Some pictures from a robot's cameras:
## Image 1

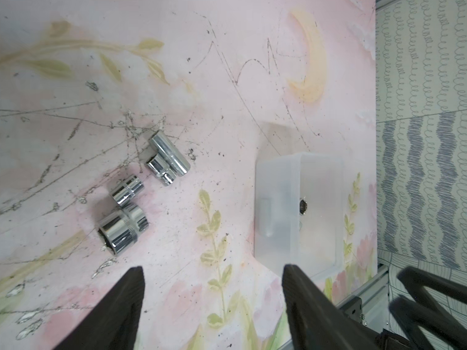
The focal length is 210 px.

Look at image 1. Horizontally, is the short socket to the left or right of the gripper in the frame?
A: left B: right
A: left

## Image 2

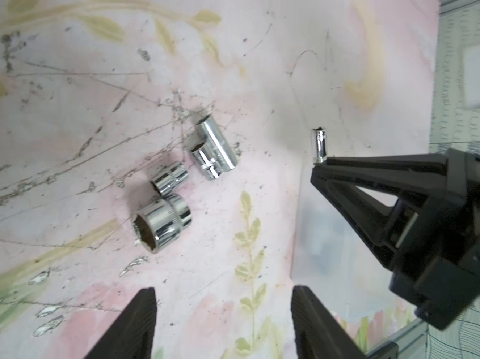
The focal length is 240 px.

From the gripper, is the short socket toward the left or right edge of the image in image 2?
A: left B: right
A: left

